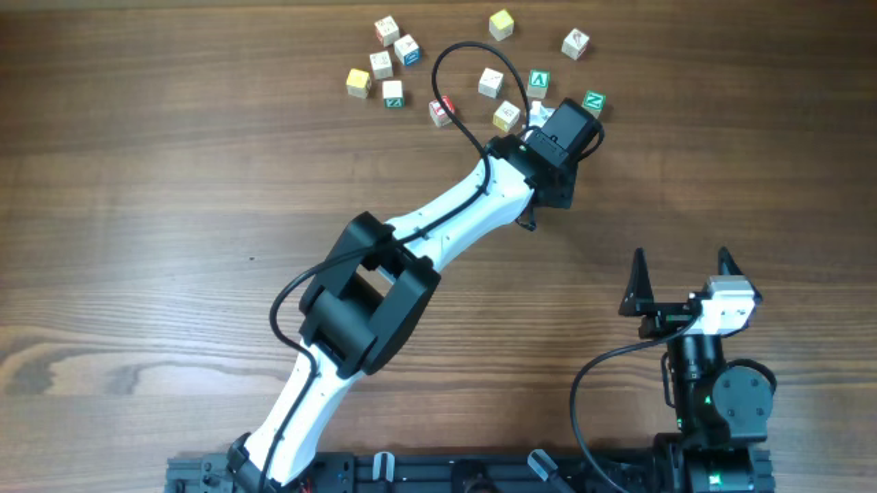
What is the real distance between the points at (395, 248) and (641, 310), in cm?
31.0
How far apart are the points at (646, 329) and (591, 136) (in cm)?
23.0
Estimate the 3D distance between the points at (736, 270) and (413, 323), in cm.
39.6
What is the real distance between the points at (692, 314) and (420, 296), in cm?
33.7
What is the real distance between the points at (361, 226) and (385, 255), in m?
0.04
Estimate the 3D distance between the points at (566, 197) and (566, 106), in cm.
16.1
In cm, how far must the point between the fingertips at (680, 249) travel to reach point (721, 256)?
4.8
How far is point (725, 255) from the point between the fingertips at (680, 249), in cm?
4.9
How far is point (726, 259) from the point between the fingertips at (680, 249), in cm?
5.1
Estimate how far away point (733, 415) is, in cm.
57.9
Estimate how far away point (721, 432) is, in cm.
59.1
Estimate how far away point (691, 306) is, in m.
0.68
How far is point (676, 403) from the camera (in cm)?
67.8
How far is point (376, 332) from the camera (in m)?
0.53
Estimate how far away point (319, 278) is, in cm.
54.8
